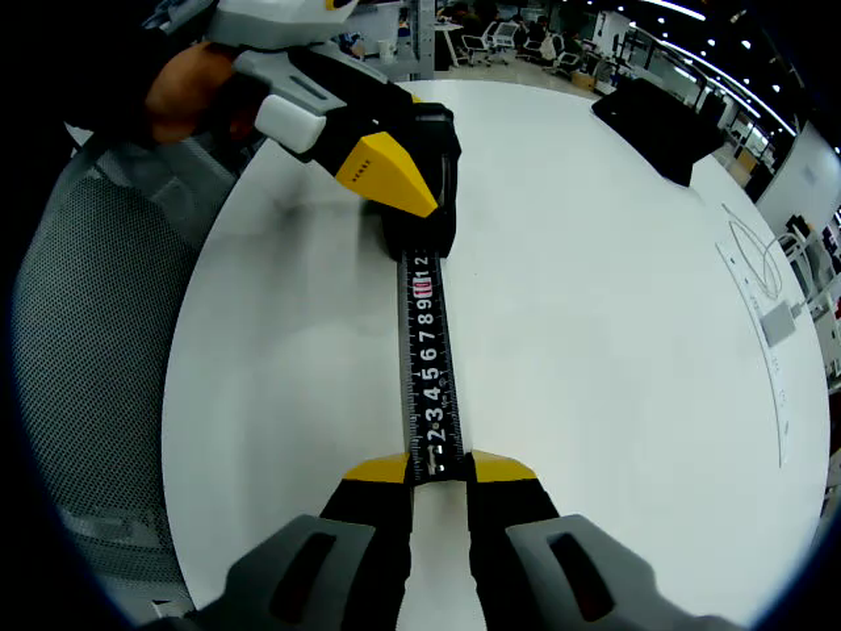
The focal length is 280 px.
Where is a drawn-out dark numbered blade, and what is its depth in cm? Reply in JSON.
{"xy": [436, 447], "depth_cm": 11.2}
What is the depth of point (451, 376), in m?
0.127
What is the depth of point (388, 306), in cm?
15.9
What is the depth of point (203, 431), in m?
0.122
